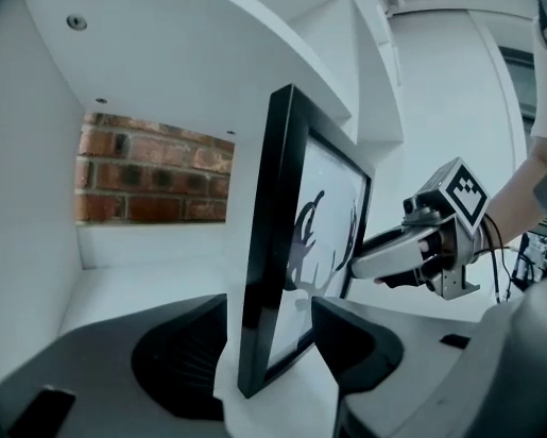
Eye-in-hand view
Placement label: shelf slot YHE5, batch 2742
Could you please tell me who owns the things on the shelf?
I'm sorry, but the photo doesn't show who owns them.
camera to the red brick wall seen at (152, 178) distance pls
10.9 in
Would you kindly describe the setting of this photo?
It appears to be an indoor space, seen from inside or right beside a white shelving unit.
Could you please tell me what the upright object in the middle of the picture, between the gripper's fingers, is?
It looks like a picture frame with a black border.
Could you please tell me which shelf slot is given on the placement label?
The shelf slot given on the label is YHE5.
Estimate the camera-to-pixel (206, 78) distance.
3.9 in
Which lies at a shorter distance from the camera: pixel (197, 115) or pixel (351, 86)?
Pixel (351, 86)
